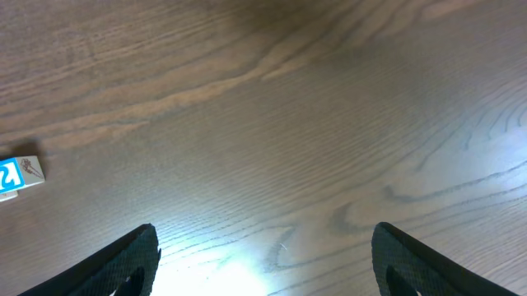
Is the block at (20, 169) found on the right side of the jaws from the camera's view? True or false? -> false
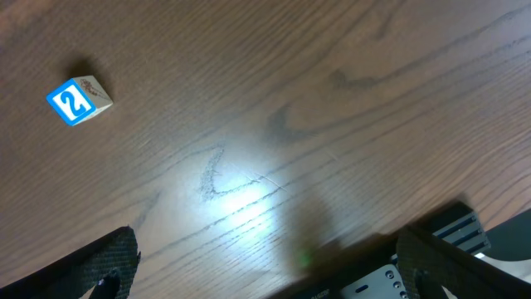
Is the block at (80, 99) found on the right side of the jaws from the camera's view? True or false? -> false
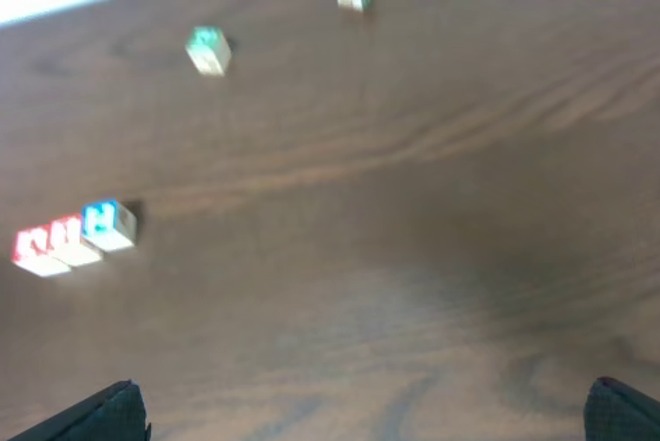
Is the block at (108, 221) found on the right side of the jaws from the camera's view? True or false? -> false
